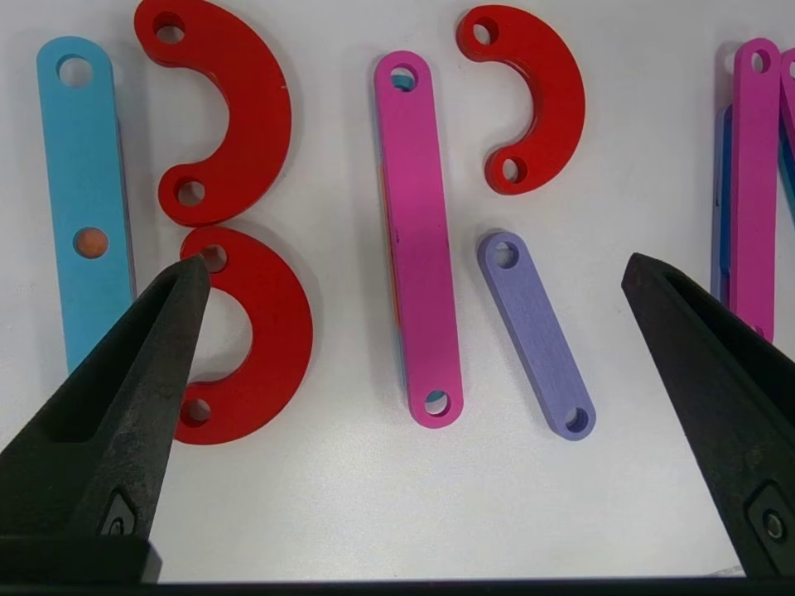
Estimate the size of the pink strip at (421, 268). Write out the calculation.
Actual span ≈ 13.3 cm
Edge pixels: (400, 51), (437, 427)
Apparent span = √((437 - 400)² + (427 - 51)²) = 378 px
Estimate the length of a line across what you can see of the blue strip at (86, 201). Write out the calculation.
Actual span ≈ 2.1 cm
Edge pixels: (51, 205), (125, 197)
Apparent span = √((125 - 51)² + (205 - 197)²) = 74 px
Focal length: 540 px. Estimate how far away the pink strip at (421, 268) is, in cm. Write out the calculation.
Depth = focal length × actual span / apparent span = 540 × 13.3 / 378 = 19.0 cm
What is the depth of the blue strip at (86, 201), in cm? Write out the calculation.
Depth = focal length × actual span / apparent span = 540 × 2.1 / 74 = 15.3 cm
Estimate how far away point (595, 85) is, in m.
0.211
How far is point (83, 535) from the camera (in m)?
0.064
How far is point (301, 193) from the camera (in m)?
0.186
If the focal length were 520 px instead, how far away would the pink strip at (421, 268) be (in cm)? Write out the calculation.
Depth = focal length × actual span / apparent span = 520 × 13.3 / 378 = 18.3 cm
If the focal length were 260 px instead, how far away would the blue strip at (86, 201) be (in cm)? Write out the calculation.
Depth = focal length × actual span / apparent span = 260 × 2.1 / 74 = 7.4 cm
